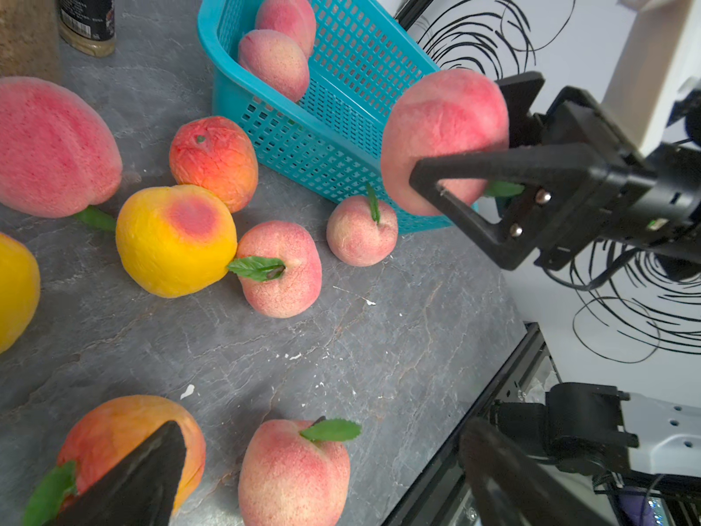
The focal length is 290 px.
* **est. distance the spot at (x=518, y=389) to the spot at (x=546, y=485) (mm):** 543
* **the spot at (x=546, y=485) distance from lens (mm):** 69
* **the spot at (x=550, y=195) z-depth (mm):** 153
* **the spot at (x=342, y=60) observed depth (mm):** 432
* **depth reading for the spot at (x=518, y=389) (mm):** 532
* **3D distance between the spot at (x=566, y=387) and the spot at (x=433, y=369) (mm):** 153
* **distance from the spot at (x=550, y=195) to the spot at (x=342, y=60) (mm):** 387
* **depth reading for the spot at (x=566, y=387) (mm):** 388
